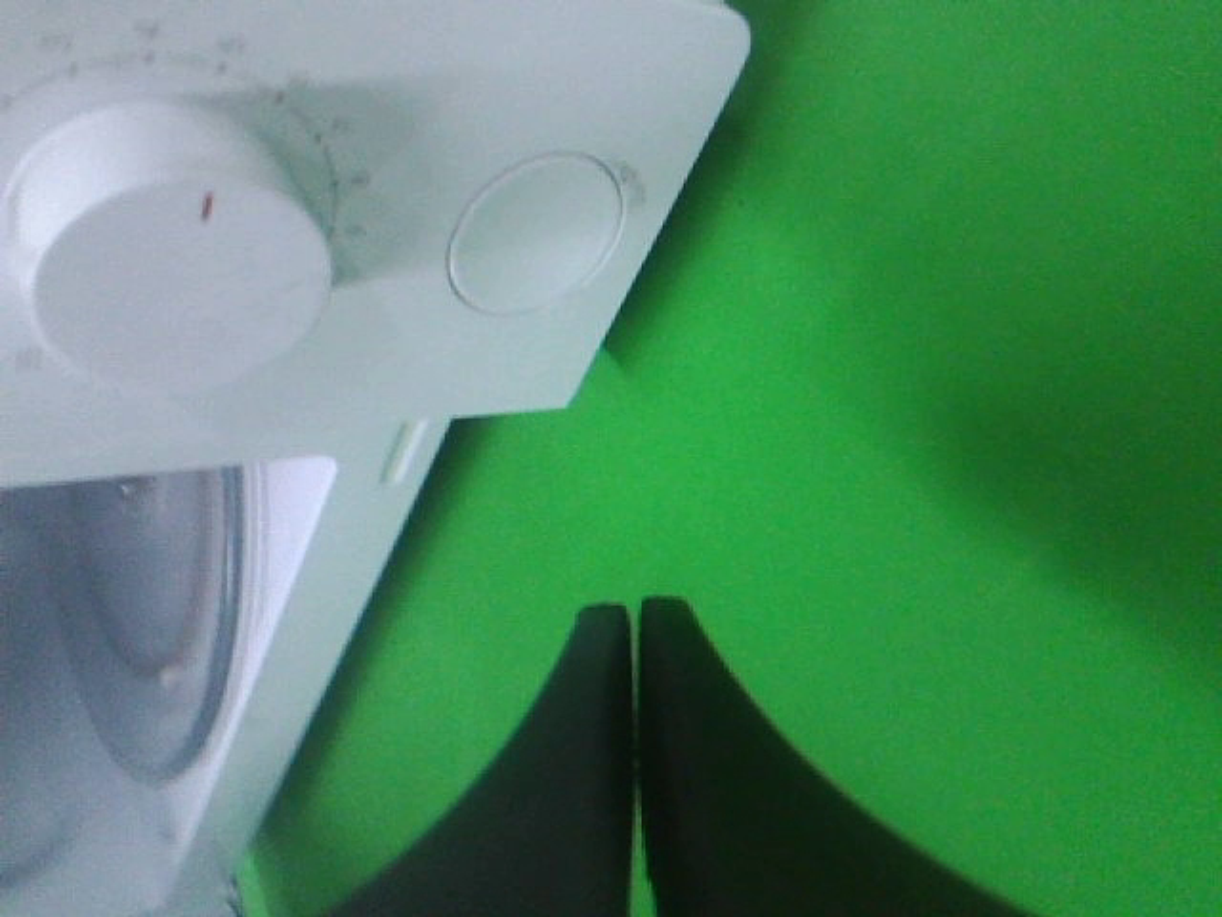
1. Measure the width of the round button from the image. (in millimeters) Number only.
33
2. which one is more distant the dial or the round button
round button
